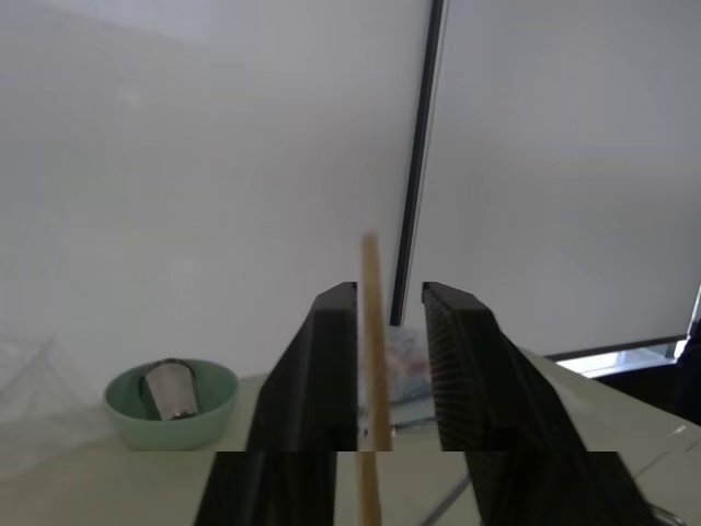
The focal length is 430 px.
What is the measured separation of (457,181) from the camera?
82.9 centimetres

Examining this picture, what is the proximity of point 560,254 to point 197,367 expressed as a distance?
31.64 inches

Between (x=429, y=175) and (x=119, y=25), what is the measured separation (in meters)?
0.530

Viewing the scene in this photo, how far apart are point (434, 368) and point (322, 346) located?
0.097ft

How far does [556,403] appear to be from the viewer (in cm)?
6.6

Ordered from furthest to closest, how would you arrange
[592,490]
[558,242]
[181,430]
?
[558,242] > [181,430] > [592,490]

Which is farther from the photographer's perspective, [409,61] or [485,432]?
[409,61]

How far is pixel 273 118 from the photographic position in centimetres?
64.6

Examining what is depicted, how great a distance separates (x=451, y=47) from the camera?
2.538 feet

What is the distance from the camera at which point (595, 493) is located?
2.21 inches

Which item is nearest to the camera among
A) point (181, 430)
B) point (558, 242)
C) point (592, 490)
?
point (592, 490)

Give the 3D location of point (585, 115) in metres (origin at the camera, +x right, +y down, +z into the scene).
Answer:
(0.492, -0.312, 0.900)

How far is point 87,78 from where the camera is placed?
0.510 meters

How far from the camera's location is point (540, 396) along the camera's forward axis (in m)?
0.066

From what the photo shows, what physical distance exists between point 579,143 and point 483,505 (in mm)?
1006

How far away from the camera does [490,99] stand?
2.679 ft

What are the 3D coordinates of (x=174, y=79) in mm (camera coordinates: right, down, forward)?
(-229, -241, 561)

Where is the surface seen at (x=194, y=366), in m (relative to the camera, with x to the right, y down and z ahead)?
(-0.188, 0.123, 0.521)

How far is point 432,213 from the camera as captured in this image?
32.33 inches

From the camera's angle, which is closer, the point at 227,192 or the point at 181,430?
the point at 181,430

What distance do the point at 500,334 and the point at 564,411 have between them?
1.5 cm

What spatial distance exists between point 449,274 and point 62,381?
25.70 inches

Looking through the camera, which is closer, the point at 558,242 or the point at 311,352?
the point at 311,352
